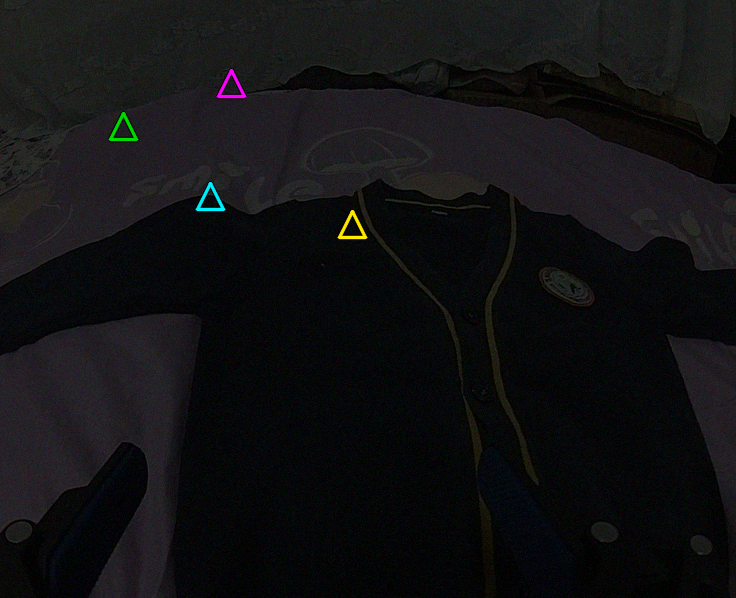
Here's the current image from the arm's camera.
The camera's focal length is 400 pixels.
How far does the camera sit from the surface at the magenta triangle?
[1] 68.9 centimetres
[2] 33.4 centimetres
1
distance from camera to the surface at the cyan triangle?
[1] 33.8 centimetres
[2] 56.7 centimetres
1
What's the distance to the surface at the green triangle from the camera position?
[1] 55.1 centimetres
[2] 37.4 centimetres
1
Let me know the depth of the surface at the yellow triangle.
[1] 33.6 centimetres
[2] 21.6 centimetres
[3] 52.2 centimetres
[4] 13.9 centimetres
1
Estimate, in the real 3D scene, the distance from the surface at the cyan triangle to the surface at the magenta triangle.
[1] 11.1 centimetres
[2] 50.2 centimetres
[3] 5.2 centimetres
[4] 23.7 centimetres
2
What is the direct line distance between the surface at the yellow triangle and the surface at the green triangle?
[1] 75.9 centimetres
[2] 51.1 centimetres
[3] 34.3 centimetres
2
